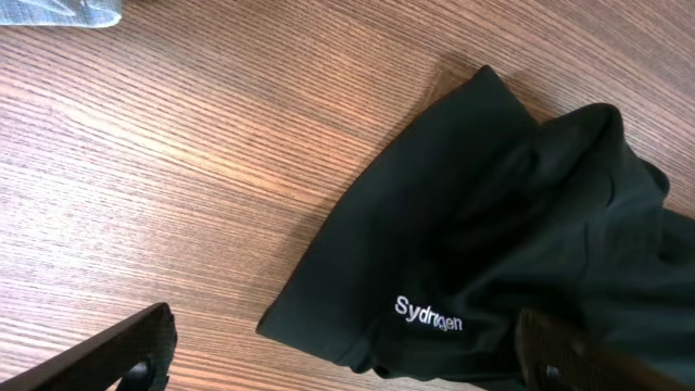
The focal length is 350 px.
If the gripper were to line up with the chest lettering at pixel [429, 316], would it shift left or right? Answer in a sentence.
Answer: Measured against the claw, the chest lettering at pixel [429, 316] lies right.
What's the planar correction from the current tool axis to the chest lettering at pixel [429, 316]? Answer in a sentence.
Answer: Aligning the claw with the chest lettering at pixel [429, 316] in the gripper's own frame takes 5.3 centimeters right and 9.8 centimeters down.
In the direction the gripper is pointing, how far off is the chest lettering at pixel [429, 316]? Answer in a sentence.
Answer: In the pointing direction, the distance still to close between the jaws and the chest lettering at pixel [429, 316] is 10.0 centimeters.
